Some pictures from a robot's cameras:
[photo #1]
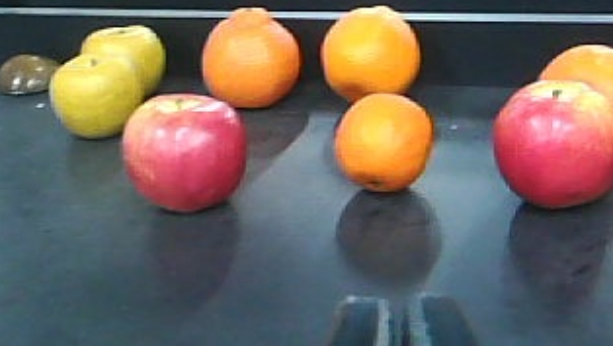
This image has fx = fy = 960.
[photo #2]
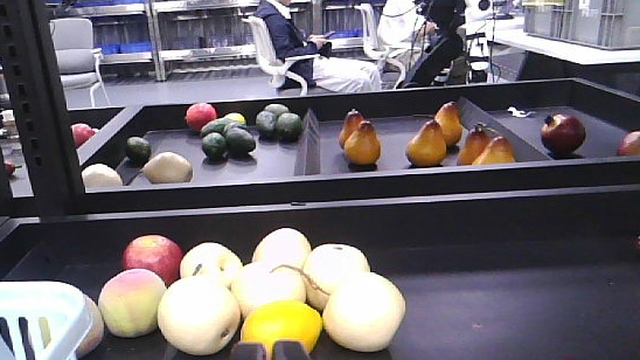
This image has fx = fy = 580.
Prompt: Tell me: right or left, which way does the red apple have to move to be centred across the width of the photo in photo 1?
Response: Right.

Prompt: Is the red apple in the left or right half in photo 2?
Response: Right.

